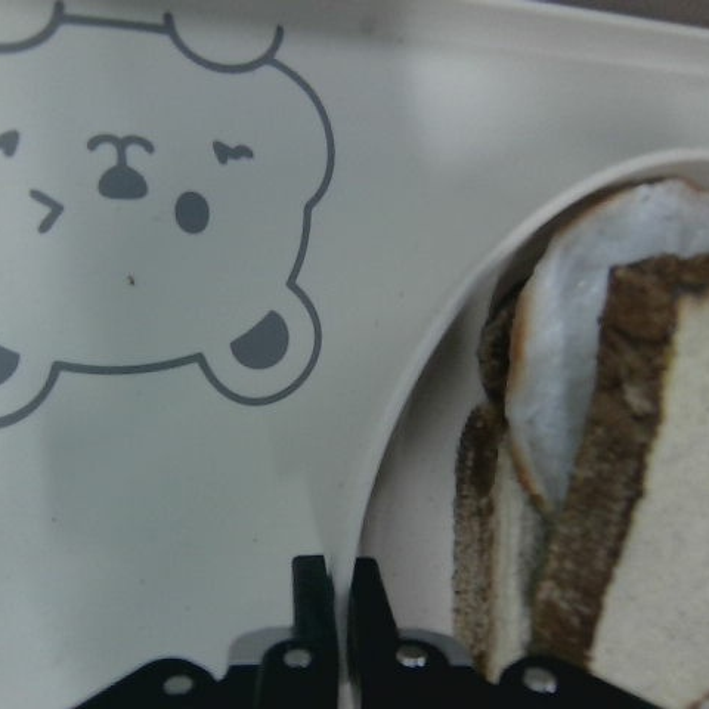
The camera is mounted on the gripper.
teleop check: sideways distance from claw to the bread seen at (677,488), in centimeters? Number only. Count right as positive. 7.7
